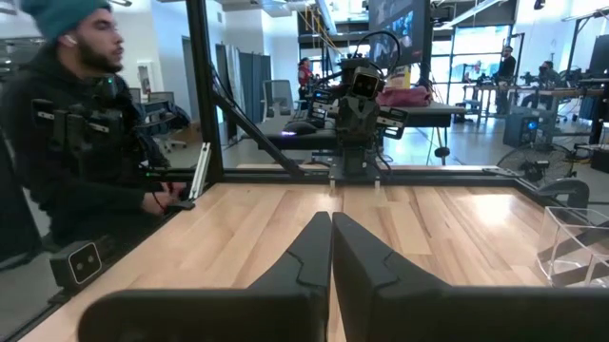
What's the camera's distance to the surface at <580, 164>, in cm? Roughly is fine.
347 cm
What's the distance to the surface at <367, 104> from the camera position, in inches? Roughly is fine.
22 in
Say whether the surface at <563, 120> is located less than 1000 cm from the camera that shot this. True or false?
True
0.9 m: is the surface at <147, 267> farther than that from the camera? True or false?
False
